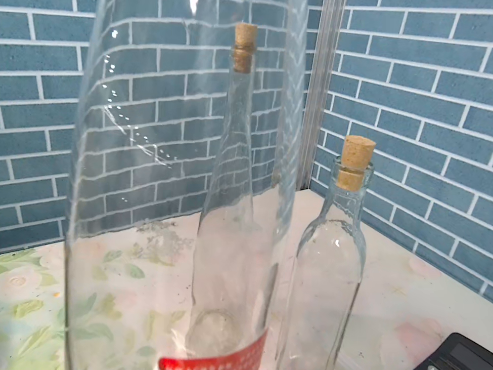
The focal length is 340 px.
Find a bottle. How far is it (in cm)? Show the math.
Pixel: (329, 262)
Edges: (293, 268), (359, 283)
Size in the image = √((359 - 293)² + (283 - 268)²) = 68 px
Real size ≈ 5.4 cm
Distance = focal length · real size / size in the image = 340 · 5.4 / 68 = 27.0 cm
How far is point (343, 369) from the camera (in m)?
0.417
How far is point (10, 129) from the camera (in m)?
0.543
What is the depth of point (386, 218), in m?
0.717
